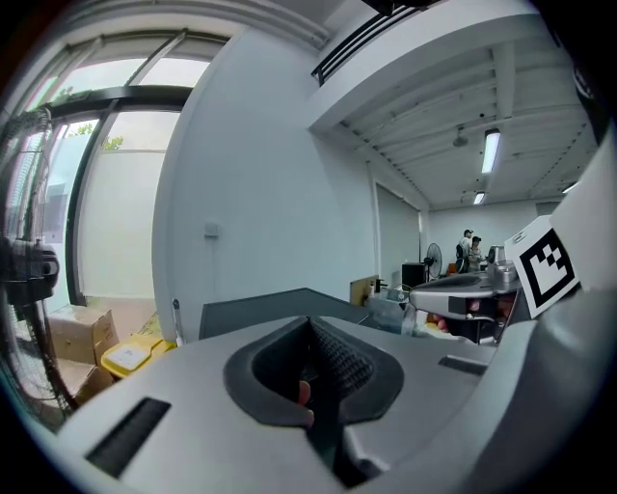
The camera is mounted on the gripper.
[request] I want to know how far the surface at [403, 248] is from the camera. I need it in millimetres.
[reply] 3147 mm
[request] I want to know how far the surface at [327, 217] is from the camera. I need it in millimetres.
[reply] 1516 mm
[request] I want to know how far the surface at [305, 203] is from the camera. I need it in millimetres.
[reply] 1359 mm
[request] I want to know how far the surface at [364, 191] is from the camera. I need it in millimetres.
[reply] 1986 mm
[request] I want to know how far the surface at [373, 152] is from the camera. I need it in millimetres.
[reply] 2039 mm
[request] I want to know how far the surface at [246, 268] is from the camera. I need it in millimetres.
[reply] 1029 mm
